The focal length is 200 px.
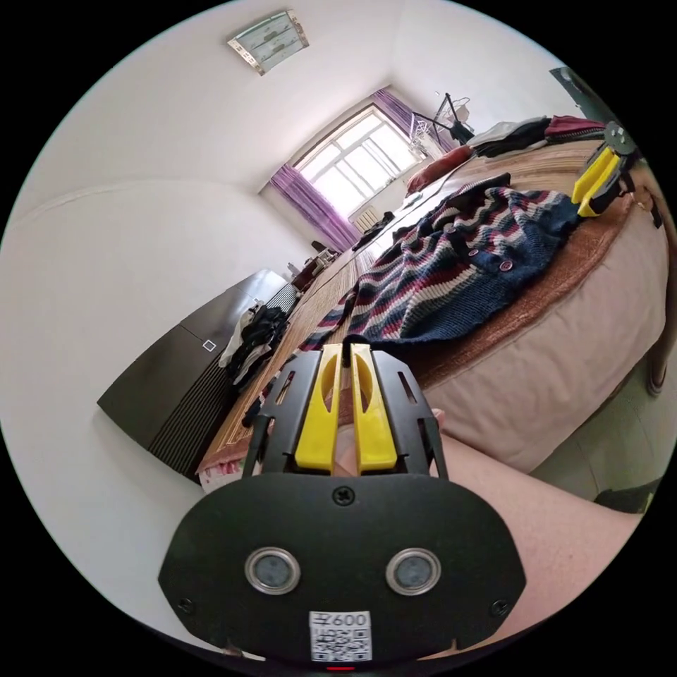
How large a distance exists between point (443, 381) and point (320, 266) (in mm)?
3173

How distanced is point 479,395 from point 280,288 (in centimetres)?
298.3

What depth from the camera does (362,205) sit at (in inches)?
180.97

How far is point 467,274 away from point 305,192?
18.914 ft

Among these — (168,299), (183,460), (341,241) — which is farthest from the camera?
(341,241)

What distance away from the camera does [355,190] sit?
4442mm

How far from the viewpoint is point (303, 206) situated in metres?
4.566

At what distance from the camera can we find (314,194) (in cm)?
438.0

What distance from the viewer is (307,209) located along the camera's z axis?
4600 millimetres

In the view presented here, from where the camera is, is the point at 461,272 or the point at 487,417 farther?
the point at 461,272

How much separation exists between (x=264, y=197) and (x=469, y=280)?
6.343 metres

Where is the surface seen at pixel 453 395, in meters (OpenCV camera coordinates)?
(0.137, 0.063, 0.216)

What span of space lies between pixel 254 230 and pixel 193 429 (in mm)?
3660

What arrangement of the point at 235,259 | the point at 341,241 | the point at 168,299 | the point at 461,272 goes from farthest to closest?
the point at 341,241
the point at 235,259
the point at 168,299
the point at 461,272

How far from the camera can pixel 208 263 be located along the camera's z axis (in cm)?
202.5

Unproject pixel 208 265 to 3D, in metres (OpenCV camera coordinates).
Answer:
(-1.617, -0.966, 2.007)

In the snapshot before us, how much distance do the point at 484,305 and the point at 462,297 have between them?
46 mm

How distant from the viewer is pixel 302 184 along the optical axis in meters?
4.233

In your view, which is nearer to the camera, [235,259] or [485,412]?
[485,412]

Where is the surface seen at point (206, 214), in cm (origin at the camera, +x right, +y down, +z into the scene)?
(-219.1, -212.5, 238.5)

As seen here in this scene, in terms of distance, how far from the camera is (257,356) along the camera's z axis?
1.186m

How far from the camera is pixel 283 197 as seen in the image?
4.474 meters
